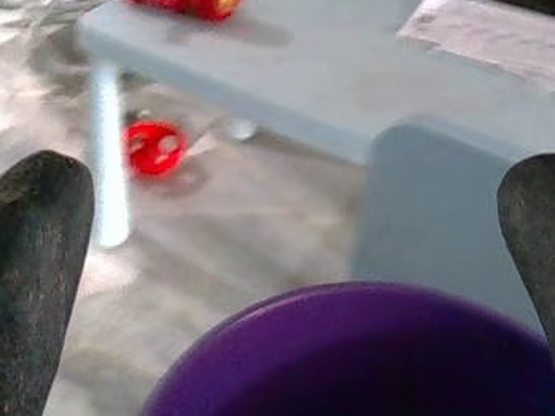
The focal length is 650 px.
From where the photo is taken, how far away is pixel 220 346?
1.211 feet

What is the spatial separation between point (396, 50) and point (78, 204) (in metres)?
0.896

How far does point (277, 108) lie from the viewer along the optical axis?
0.811m

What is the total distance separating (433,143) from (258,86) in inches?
15.88

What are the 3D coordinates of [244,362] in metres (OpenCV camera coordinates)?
(-0.021, 0.090, 0.389)

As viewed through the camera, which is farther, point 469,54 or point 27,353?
point 469,54

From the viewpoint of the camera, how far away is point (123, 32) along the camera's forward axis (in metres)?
0.908

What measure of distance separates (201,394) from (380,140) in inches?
9.26

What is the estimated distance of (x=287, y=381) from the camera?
419 mm

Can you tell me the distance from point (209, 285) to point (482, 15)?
65.7 centimetres

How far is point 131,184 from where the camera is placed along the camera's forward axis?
134.8 cm

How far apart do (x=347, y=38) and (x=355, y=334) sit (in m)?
0.631

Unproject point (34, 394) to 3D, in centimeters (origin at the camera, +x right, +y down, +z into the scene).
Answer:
(-2.9, 2.2, 7.8)

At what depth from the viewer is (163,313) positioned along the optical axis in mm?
1122

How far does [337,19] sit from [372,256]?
0.558 metres

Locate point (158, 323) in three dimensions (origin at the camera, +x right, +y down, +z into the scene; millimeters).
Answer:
(-205, 193, 1108)

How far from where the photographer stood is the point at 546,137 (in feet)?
2.668

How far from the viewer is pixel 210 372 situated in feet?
1.218

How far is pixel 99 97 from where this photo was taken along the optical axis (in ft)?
3.275
